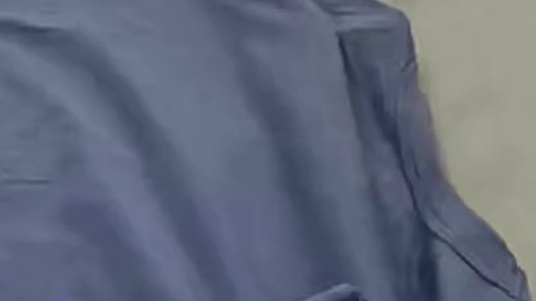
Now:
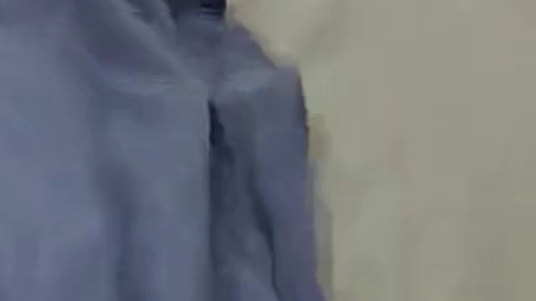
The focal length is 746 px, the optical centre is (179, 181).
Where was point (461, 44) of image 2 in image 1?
[532, 8]
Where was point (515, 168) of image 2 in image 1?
out of view
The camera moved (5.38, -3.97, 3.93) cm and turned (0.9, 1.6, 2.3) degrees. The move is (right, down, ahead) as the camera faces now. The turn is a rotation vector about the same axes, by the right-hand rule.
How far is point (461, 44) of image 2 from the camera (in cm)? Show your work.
In image 1: (532, 8)
Lens distortion: too large to triangulate
Depth ≈ 51.0 cm
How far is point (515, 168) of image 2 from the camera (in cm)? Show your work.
In image 1: out of view, so can't triangulate
Depth ≈ 38.3 cm
